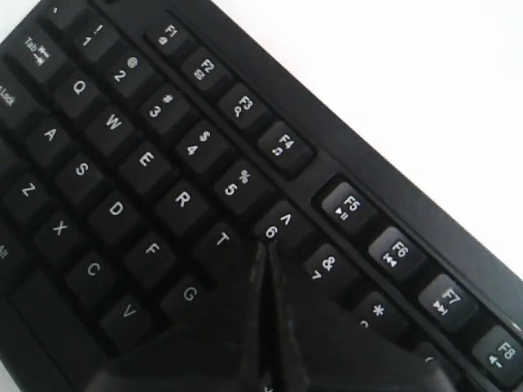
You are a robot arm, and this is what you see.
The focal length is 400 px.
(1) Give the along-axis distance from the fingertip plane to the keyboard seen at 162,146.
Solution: Around 33 millimeters forward.
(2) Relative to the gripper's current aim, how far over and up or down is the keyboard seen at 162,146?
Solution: Move 35 millimeters left and 36 millimeters up to align with the keyboard seen at 162,146.
